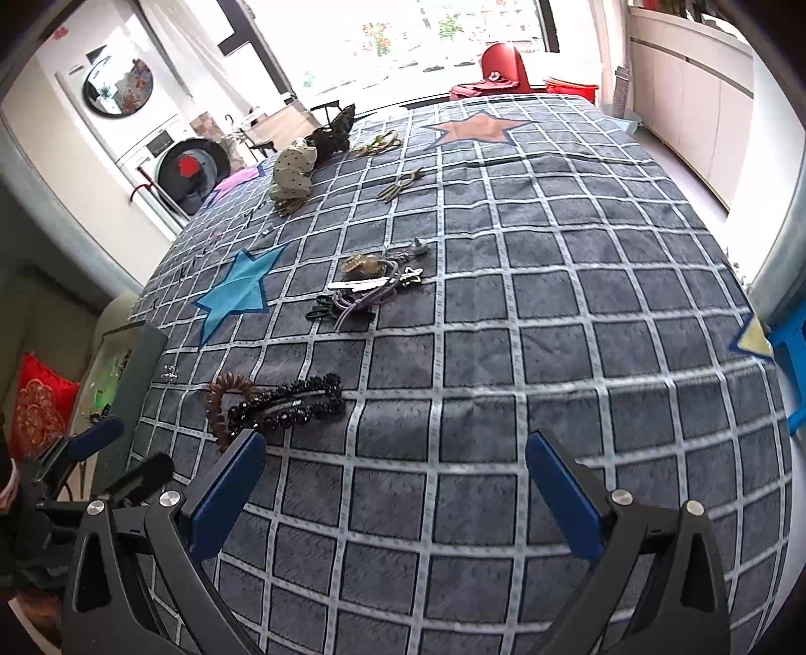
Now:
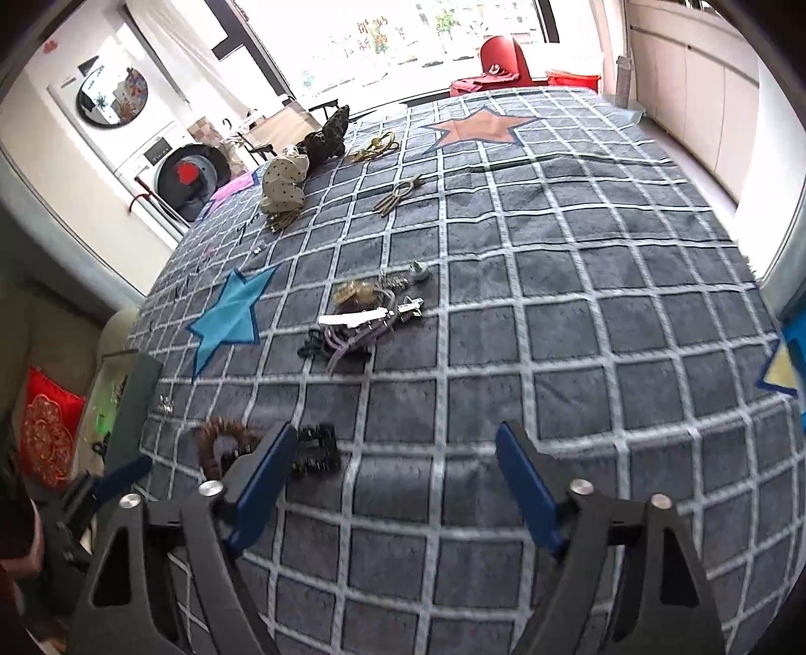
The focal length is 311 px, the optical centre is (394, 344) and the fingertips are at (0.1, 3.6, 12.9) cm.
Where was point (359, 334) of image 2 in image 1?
[365, 296]
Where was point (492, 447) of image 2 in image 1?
[485, 390]
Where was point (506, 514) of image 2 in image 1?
[499, 449]
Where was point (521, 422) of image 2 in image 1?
[510, 369]
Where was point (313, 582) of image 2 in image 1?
[314, 528]
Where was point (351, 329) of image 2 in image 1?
[357, 293]
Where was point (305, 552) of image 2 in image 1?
[307, 498]
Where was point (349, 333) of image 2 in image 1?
[356, 296]
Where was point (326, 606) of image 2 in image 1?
[327, 553]
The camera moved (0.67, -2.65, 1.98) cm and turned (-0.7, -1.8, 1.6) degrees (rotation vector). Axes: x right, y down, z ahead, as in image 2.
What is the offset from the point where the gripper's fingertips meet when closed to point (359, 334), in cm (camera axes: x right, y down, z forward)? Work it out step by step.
In image 1: (365, 296)
Lens distortion: small
Corrected for the turn = (365, 296) rotated by (0.7, 1.8, -1.6) degrees = (373, 293)
Disparity in y = 293 - 334 = -41 px
Pixels from centre = 293 - 344 = -51 px
Depth = (focal length * move down - pixels from centre * move ahead) / disparity = (311 * (-2.65) - (-51) * 1.98) / (-41) = (-824.15 - (-100.98)) / (-41) = -723.17 / (-41) = 17.6 cm
Right of the camera = (x - centre x) * depth / focal length = (359 - 394) * 17.6 / 311 = -2.0 cm
Down from the camera = (y - centre y) * depth / focal length = (334 - 344) * 17.6 / 311 = -0.6 cm
Offset = (right, down, depth) - fingertips = (-2.0, -0.6, 17.6) - (0.1, 3.6, 12.9) = (-2.1, -4.2, 4.7) cm
Would closing now pinch that exact spot? no
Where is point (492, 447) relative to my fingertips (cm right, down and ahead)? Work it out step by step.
In image 1: (485, 390)
Lens distortion: too large to triangulate
Depth by eye: about 12.9 cm
Right of the camera: about 4.4 cm
Down from the camera: about 4.6 cm
Offset = (right, down, depth) - fingertips = (4.4, 4.6, 12.9) - (0.1, 3.6, 12.9) = (4.3, 1.0, 0.0) cm
Would closing now pinch that exact spot? maybe
